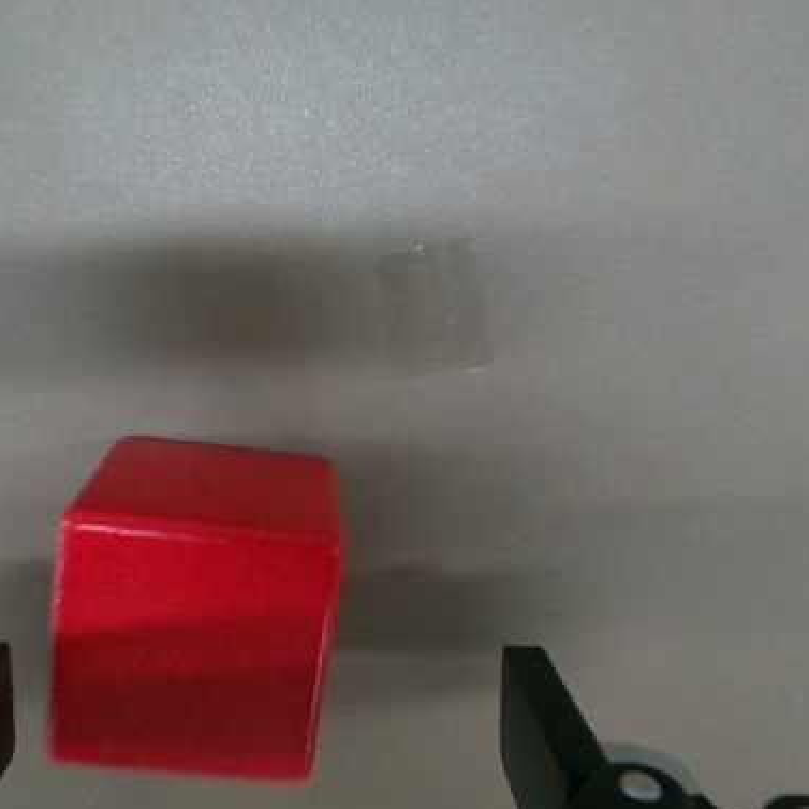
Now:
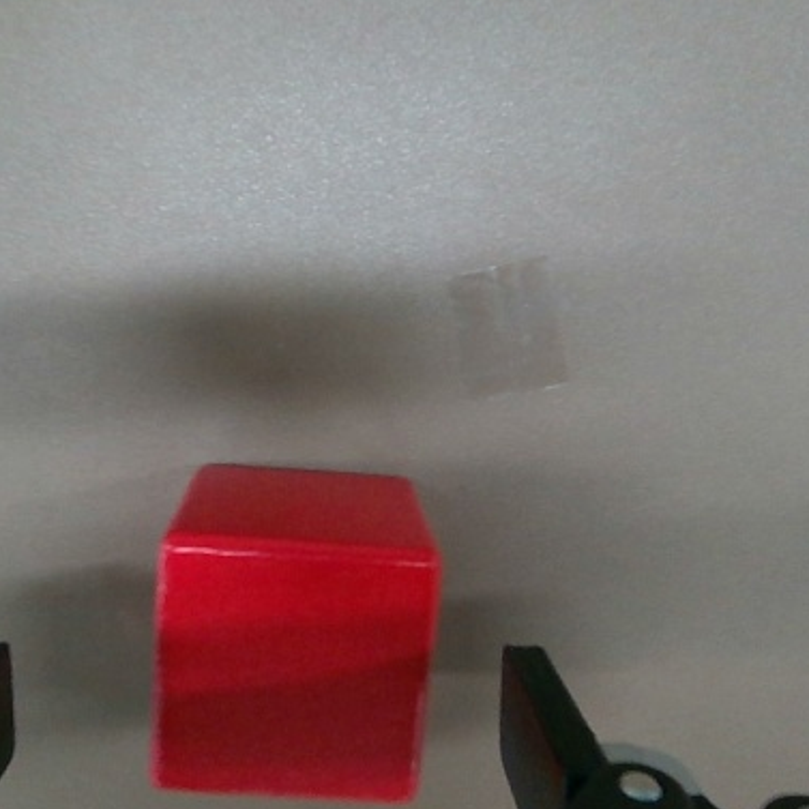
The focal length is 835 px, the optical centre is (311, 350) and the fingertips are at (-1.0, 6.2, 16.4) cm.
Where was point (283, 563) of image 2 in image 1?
[182, 544]
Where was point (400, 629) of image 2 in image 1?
[299, 613]
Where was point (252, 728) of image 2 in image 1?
[147, 706]
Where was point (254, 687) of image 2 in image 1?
[150, 666]
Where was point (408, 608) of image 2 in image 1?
[308, 592]
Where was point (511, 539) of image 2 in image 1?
[432, 521]
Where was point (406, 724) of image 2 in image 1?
[302, 705]
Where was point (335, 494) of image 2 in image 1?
[249, 473]
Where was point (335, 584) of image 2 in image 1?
[235, 567]
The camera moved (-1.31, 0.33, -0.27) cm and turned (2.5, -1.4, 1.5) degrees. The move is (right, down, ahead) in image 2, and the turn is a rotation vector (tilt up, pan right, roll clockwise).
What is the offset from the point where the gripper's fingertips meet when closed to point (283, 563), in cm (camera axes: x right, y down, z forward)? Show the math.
Same point in image 1: (182, 544)
Lens distortion: small
Corrected for the turn = (182, 544) rotated by (-2.5, 1.4, -1.5) degrees = (207, 585)
Parallax in x = 207 - 283 = -76 px
Pixels from centre = 207 - 311 = -104 px
Depth = (focal length * move right - pixels from centre * move ahead) / parallax = (835 * (-1.31) - (-104) * (-0.27)) / (-76) = (-1093.85 - 28.08) / (-76) = -1121.93 / (-76) = 14.8 cm
Right of the camera = (x - centre x) * depth / focal length = (283 - 311) * 14.8 / 835 = -0.5 cm
Down from the camera = (y - centre y) * depth / focal length = (563 - 350) * 14.8 / 835 = 3.8 cm
From the fingertips = (right, down, depth) - fingertips = (-0.5, 3.8, 14.8) - (-1.0, 6.2, 16.4) = (0.5, -2.4, -1.6) cm
If I closed now, would that point be between the fingertips? no
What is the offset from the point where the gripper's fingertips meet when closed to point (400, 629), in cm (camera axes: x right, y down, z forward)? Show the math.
Same point in image 1: (299, 613)
Lens distortion: small
Corrected for the turn = (299, 613) rotated by (-2.5, 1.4, -1.5) degrees = (327, 654)
Parallax in x = 327 - 400 = -73 px
Pixels from centre = 327 - 311 = 16 px
Depth = (focal length * move right - pixels from centre * move ahead) / parallax = (835 * (-1.31) - 16 * (-0.27)) / (-73) = (-1093.85 - (-4.32)) / (-73) = -1089.53 / (-73) = 14.9 cm
Right of the camera = (x - centre x) * depth / focal length = (400 - 311) * 14.9 / 835 = 1.6 cm
Down from the camera = (y - centre y) * depth / focal length = (629 - 350) * 14.9 / 835 = 5.0 cm
From the fingertips = (right, down, depth) - fingertips = (1.6, 5.0, 14.9) - (-1.0, 6.2, 16.4) = (2.6, -1.2, -1.5) cm
If I closed now, would that point be between the fingertips? maybe
